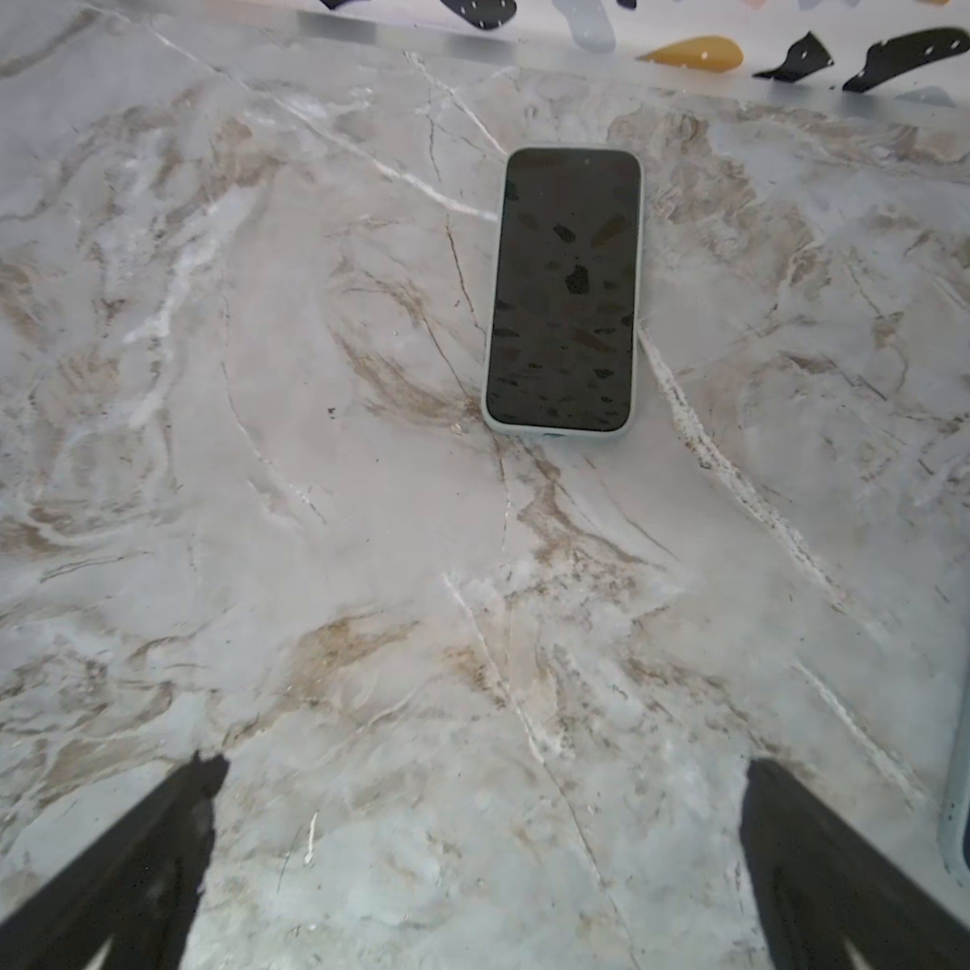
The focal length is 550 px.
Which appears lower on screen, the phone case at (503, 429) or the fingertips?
the fingertips
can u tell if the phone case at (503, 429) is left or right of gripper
right
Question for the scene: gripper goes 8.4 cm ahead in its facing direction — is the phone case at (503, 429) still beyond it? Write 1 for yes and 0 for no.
1
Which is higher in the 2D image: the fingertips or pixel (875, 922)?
the fingertips
